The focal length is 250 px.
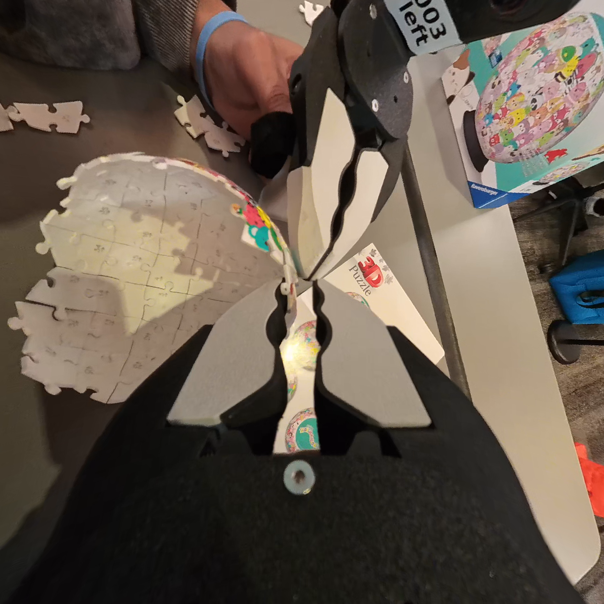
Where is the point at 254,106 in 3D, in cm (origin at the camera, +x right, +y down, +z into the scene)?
(-3.6, -14.7, 19.0)

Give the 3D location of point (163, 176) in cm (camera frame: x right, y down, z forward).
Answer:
(-6.3, -5.7, 11.6)

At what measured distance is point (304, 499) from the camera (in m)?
0.05

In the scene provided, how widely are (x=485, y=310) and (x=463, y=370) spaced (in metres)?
0.09

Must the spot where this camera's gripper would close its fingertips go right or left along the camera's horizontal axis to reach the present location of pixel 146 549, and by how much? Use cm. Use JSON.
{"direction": "left", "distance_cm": 2.4}

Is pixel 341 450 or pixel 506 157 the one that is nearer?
pixel 341 450

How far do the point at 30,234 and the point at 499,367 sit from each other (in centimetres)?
46.5

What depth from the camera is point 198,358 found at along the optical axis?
3.12 inches

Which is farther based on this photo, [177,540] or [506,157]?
[506,157]

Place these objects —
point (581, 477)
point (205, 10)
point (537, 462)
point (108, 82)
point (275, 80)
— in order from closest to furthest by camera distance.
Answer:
point (275, 80), point (205, 10), point (108, 82), point (537, 462), point (581, 477)

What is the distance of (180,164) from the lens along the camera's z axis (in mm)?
107

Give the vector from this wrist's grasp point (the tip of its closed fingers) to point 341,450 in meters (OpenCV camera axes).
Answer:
(0.035, 0.142, 0.081)

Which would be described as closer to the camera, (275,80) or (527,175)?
(275,80)

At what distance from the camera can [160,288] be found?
0.17m

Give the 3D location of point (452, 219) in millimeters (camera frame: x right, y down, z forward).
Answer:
(189, -103, 319)

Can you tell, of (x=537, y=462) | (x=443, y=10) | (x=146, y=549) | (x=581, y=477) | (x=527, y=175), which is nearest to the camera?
(x=146, y=549)

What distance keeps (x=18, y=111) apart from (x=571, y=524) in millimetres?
682

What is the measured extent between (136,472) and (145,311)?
0.453 ft

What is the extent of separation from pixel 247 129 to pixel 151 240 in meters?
0.13

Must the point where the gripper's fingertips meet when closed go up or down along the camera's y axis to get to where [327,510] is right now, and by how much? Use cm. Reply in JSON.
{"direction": "down", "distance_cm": 4.7}

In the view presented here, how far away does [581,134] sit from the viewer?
9.28 inches

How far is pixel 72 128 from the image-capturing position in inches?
7.56

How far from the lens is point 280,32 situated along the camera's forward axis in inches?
10.68

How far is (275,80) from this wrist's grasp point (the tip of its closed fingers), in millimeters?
126

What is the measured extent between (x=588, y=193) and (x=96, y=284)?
196.9 cm

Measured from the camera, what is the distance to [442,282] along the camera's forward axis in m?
0.30

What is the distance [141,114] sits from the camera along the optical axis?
0.21m
